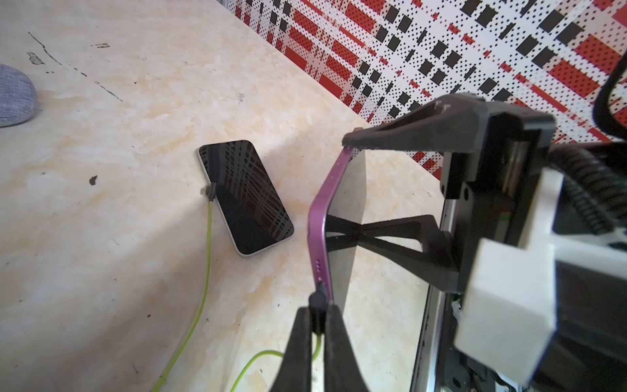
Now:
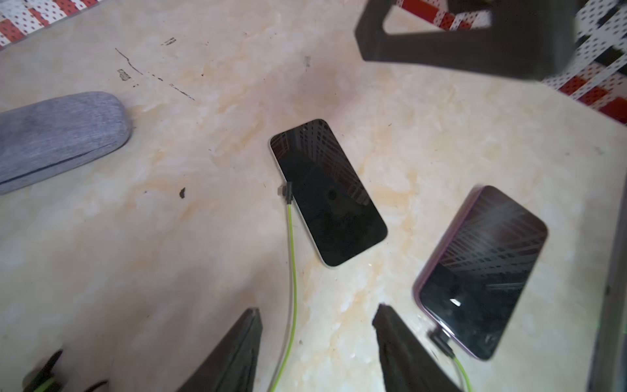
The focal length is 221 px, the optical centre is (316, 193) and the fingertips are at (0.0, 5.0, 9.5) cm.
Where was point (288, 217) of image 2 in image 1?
[208, 213]
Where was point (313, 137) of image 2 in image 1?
[237, 153]
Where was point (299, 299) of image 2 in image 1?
[210, 283]
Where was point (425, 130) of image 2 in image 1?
[327, 164]
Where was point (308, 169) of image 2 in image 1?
[229, 177]
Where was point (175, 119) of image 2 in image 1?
[96, 113]
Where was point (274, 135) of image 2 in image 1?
[203, 145]
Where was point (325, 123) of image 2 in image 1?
[251, 145]
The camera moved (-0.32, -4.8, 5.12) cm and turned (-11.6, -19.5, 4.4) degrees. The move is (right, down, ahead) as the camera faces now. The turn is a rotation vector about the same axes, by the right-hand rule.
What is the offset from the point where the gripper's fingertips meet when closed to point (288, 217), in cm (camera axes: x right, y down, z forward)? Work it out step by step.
In image 1: (208, 213)
Lens distortion: small
With the camera's turn undone = (208, 213) rotated by (11.6, 19.5, -4.4) degrees = (291, 173)
Parallax in y = 173 - 217 = -44 px
Pixels from centre = 173 - 193 = -20 px
Depth = (focal length * move down - pixels from centre * move ahead) / parallax = (221 * (-4.8) - (-20) * 5.12) / (-44) = (-1060.8 - (-102.4)) / (-44) = -958.4 / (-44) = 21.8 cm
Right of the camera ≈ -2.8 cm
Down from the camera ≈ 2.2 cm
From the fingertips = (right, down, depth) - fingertips = (-2.8, 2.2, 21.8) - (0.0, 5.0, 9.5) = (-2.8, -2.8, 12.3) cm
Between the fingers? no
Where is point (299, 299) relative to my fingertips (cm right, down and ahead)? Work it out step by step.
In image 1: (210, 283)
Lens distortion: small
With the camera's turn undone = (210, 283) rotated by (11.6, 19.5, -4.4) degrees = (300, 233)
Parallax in y = 233 - 299 = -66 px
Pixels from centre = 233 - 193 = 40 px
Depth = (focal length * move down - pixels from centre * move ahead) / parallax = (221 * (-4.8) - 40 * 5.12) / (-66) = (-1060.8 - 204.8) / (-66) = -1265.6 / (-66) = 19.2 cm
Right of the camera ≈ -1.5 cm
Down from the camera ≈ 8.6 cm
From the fingertips = (right, down, depth) - fingertips = (-1.5, 8.6, 19.2) - (0.0, 5.0, 9.5) = (-1.5, 3.6, 9.7) cm
Between the fingers? no
